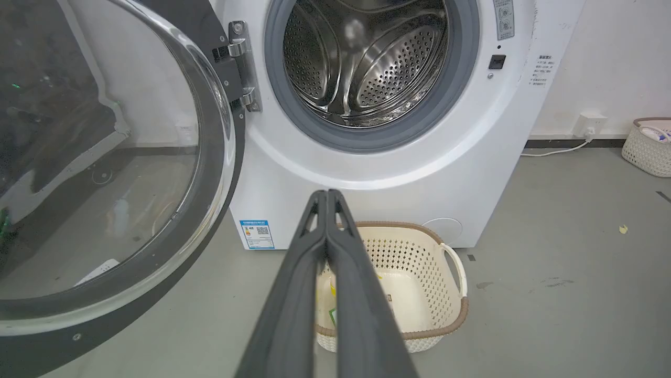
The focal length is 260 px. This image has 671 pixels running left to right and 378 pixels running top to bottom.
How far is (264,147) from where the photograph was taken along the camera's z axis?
491 millimetres

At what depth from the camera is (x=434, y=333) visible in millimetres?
388

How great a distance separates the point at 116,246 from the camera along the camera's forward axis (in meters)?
0.29

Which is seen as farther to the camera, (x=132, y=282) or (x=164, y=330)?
(x=164, y=330)

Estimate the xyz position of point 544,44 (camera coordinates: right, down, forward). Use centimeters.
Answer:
(32.0, -20.8, 36.4)

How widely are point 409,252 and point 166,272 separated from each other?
1.613 feet

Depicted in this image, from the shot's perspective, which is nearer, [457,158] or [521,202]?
[457,158]

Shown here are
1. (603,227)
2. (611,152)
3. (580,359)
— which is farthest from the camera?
(611,152)

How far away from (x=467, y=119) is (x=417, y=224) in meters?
0.24

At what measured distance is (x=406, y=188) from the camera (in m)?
0.54

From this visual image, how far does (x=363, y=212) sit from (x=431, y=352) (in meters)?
0.31

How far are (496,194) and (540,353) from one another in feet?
1.08

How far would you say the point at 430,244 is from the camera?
21.74 inches

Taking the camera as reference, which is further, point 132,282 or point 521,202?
point 521,202

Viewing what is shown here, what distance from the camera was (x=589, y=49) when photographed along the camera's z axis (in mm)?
828

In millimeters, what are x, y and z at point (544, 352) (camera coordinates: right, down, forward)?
(429, 341, 484)

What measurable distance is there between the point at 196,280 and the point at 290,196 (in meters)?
0.35

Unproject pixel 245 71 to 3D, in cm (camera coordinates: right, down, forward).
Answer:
(-14.1, -18.1, 41.2)

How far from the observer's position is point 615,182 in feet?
2.87

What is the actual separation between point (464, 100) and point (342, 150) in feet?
0.78

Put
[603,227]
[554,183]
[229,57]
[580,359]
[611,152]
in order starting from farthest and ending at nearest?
1. [611,152]
2. [554,183]
3. [603,227]
4. [580,359]
5. [229,57]

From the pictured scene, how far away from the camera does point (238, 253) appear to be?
0.71 metres

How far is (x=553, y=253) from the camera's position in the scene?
2.185 feet
